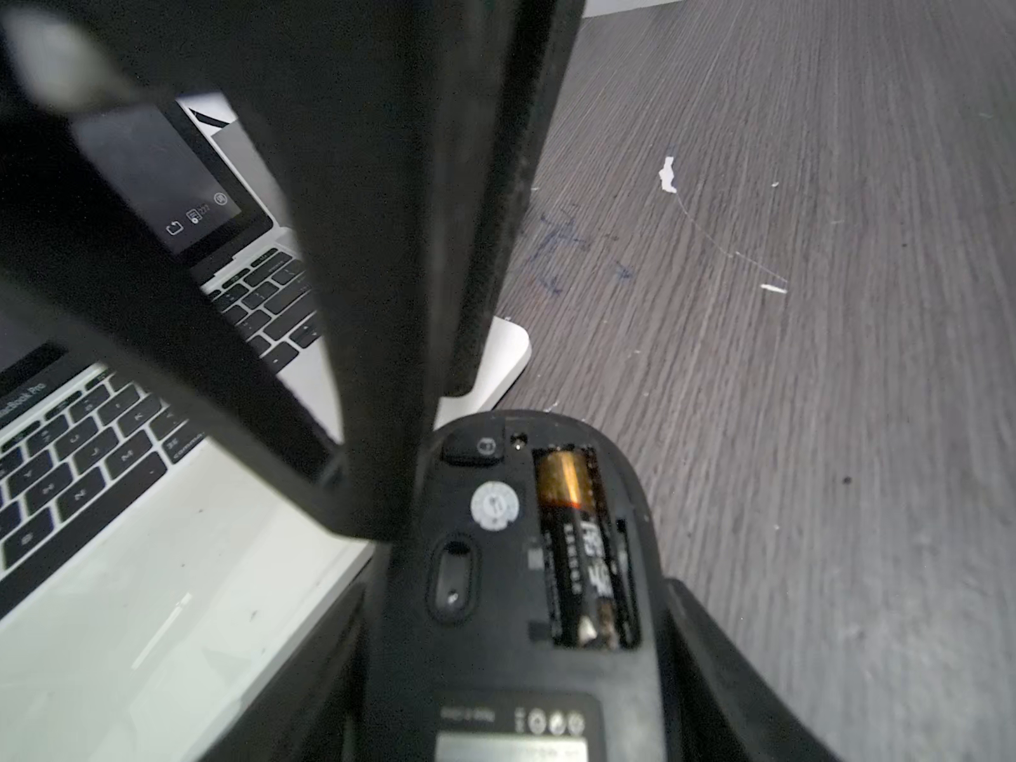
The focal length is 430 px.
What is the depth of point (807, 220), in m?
0.17
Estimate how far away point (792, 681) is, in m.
0.09
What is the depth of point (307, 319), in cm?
20.3
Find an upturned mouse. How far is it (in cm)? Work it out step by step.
Location: (500, 527)
Edge pixels: (383, 584), (665, 587)
Apparent span = √((665 - 383)² + (587 - 584)²) = 282 px
Actual span ≈ 5.3 cm
Depth = focal length · actual span / apparent span = 430 · 5.3 / 282 = 8.1 cm
